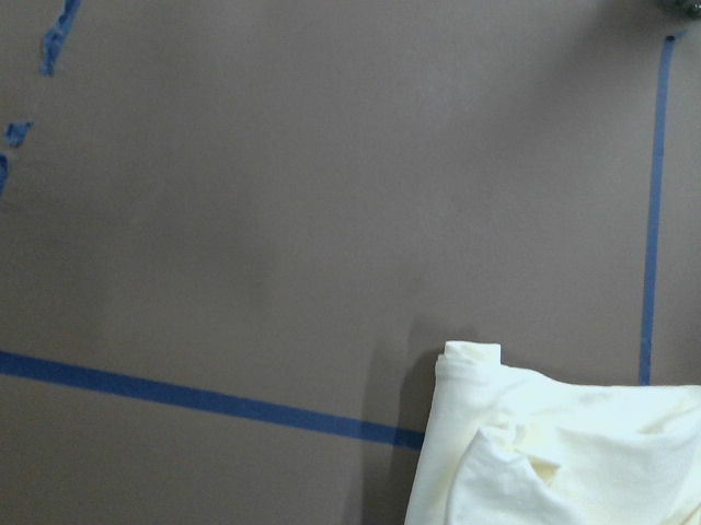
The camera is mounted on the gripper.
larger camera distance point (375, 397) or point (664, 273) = point (664, 273)
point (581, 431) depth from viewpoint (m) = 0.299
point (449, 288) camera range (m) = 0.306
